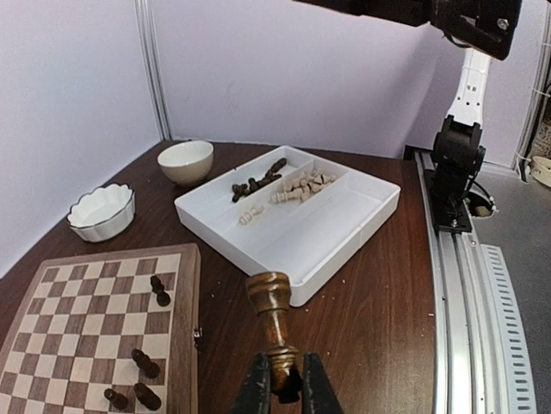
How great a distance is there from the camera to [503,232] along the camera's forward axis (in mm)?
405

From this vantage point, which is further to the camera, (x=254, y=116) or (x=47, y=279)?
(x=254, y=116)

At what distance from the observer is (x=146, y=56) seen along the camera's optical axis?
0.691 m

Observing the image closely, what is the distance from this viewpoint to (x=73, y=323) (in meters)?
0.277

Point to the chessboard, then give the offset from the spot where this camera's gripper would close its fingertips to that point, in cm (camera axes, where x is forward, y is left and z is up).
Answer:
[77, 328], offset (18.1, 25.1, -8.3)

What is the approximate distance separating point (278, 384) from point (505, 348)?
1.059 feet

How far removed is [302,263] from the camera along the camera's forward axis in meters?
0.388

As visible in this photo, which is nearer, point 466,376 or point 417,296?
point 466,376

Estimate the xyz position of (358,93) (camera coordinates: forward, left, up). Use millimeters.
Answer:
(631, -178, 288)

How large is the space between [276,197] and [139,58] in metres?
0.600

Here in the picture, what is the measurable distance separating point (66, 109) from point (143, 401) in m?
0.617

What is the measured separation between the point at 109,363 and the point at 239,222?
0.284 metres

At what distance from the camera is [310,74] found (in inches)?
25.10

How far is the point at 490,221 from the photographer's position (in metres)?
0.430

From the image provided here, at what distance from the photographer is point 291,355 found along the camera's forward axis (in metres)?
0.093

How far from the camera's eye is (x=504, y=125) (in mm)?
538

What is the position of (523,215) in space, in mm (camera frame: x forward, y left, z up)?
(437, -474, 1)

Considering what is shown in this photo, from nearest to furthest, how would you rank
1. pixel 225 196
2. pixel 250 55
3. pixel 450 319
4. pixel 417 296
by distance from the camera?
pixel 450 319, pixel 417 296, pixel 225 196, pixel 250 55
